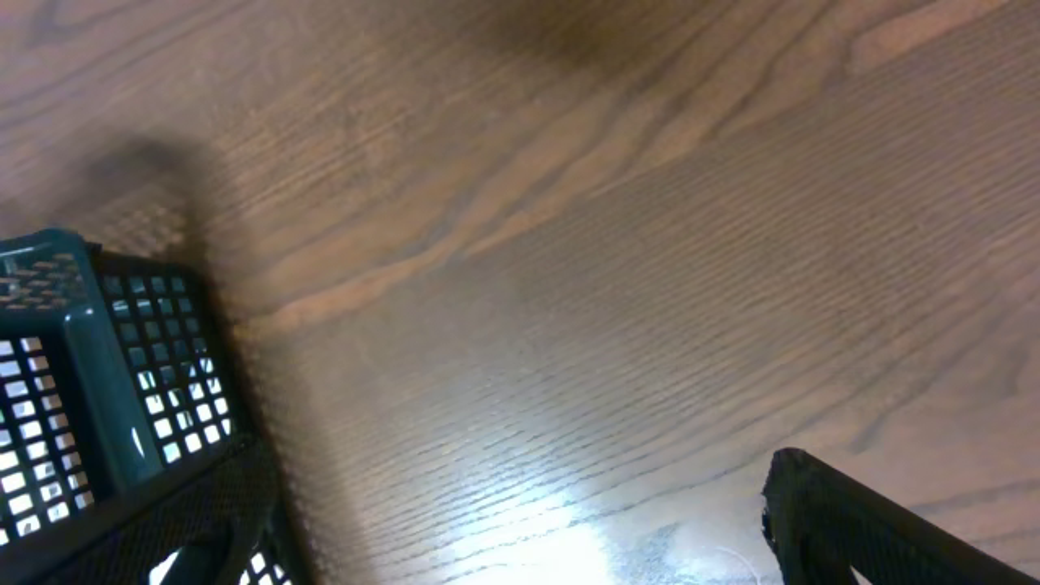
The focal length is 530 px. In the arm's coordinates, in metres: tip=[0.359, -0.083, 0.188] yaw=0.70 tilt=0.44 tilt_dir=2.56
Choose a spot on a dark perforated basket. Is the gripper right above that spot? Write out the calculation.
Dark perforated basket: at (91, 429)
Spot straight below the gripper: (564, 350)
Error right in the image ~ -0.286 m
Error up in the image ~ -0.054 m
Image right, in the arm's axes = (cos(yaw), sin(yaw)) = (cos(0.70), sin(0.70)) = (0.765, 0.644)
Image up, in the arm's axes = (-sin(yaw), cos(yaw)) = (-0.644, 0.765)
Move = error right * image right + error up * image up = -0.286 * (0.765, 0.644) + (-0.054) * (-0.644, 0.765) = (-0.184, -0.225) m
Goal = tip + move = (0.359, -0.083) + (-0.184, -0.225) = (0.175, -0.308) m
Distance to move = sqrt((-0.184)**2 + (-0.225)**2) = 0.291 m
Lined up (within 0.02 m)? 0.291 >= 0.02, so no
